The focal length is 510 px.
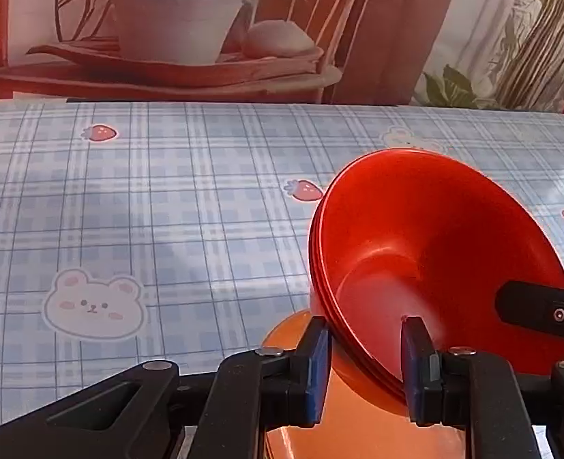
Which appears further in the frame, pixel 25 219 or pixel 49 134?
pixel 49 134

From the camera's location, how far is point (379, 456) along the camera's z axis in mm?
250

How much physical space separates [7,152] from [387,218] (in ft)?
1.084

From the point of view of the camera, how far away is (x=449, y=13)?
0.582 metres

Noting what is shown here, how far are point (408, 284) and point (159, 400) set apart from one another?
0.148m

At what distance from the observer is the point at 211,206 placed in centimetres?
38.2

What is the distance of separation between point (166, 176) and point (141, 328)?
0.449 ft

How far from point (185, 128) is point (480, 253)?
12.06 inches

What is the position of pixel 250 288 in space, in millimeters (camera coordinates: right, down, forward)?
(-21, 39, 338)

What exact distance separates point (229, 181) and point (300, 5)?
0.256 m

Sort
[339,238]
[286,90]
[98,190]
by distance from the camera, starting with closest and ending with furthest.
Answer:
[339,238] < [98,190] < [286,90]

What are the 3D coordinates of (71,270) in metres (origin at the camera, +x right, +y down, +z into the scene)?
(-0.142, 0.028, 0.321)

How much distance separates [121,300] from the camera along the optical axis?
0.314 metres

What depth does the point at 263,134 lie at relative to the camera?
0.455 m

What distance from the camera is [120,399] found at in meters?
0.087

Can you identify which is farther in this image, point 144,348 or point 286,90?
point 286,90

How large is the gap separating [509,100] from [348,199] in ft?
2.112

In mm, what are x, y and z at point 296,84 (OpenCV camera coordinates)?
(15, -180, 618)

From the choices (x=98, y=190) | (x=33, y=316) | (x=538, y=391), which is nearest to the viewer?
(x=538, y=391)

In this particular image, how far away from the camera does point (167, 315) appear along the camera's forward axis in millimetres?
314

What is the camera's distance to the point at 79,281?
0.316 m

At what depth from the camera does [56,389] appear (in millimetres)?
265

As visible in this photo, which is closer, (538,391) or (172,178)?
(538,391)
